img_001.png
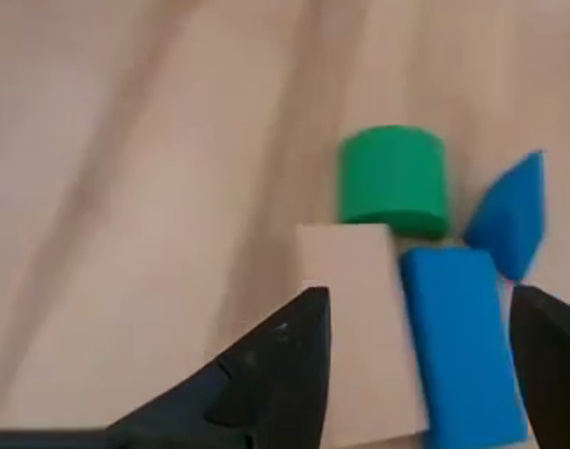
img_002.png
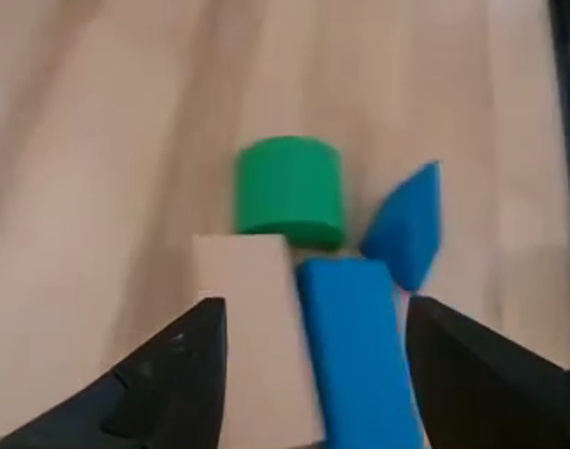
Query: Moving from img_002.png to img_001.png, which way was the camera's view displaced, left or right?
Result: left
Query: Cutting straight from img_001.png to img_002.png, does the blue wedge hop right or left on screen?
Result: left
